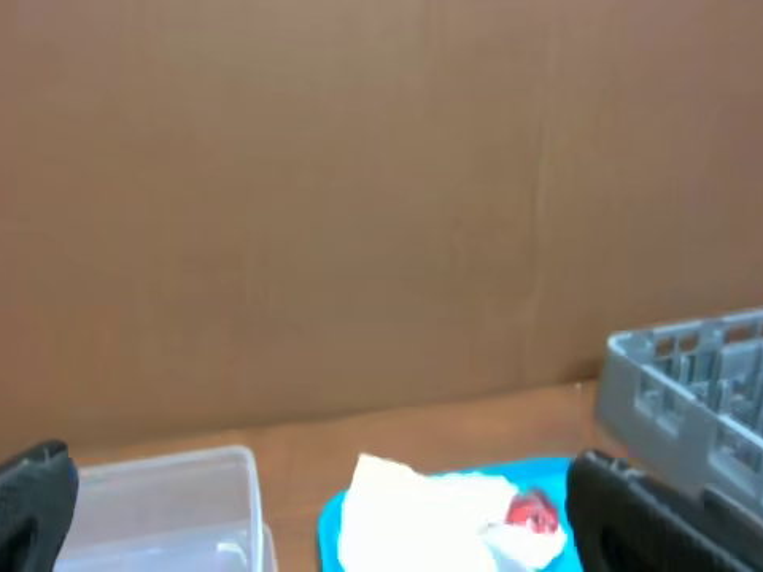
Prompt: In gripper-forward terms, how far away is the white napkin seen at (x=423, y=521) from the tips? I need it in metres. Format: JSON
Response: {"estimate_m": 0.265}

Prompt: In the photo, does the white napkin seen at (x=423, y=521) appear to the left of the hand? Format: JSON
Response: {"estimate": false}

